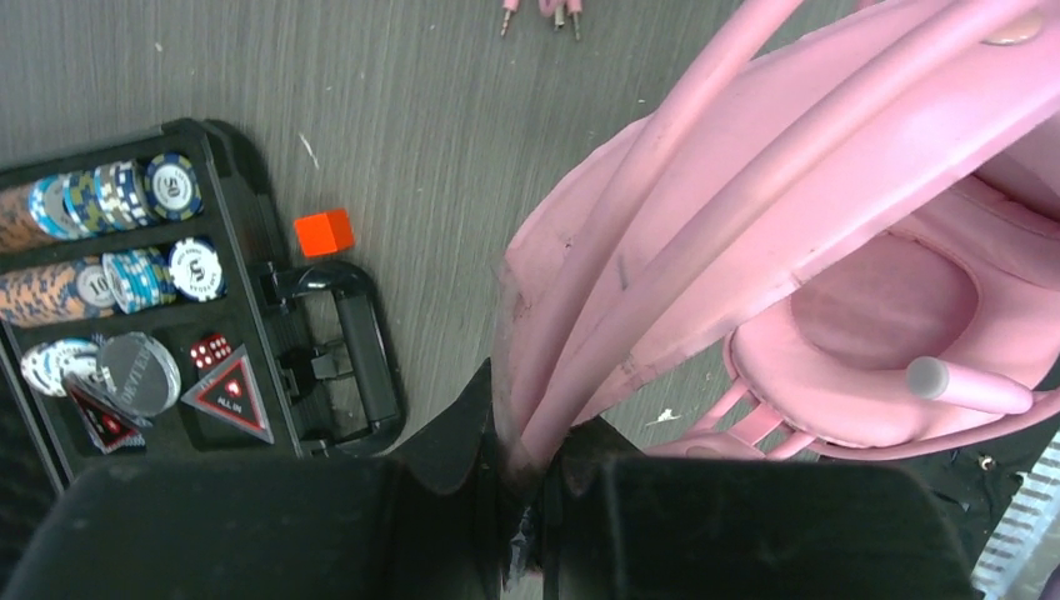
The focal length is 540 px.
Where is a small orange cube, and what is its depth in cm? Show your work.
Pixel: (325, 231)
Endpoints: (299, 240), (350, 227)
Size in the image = sqrt((350 - 299)^2 + (240 - 227)^2) = 53 px
Actual size ≈ 3.3 cm
Depth = focal length * actual size / size in the image = 540 * 3.3 / 53 = 33.6 cm
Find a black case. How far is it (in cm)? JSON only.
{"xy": [255, 315], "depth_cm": 33.5}
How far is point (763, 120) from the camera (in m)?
0.085
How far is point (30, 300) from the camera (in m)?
0.346
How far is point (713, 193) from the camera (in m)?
0.086
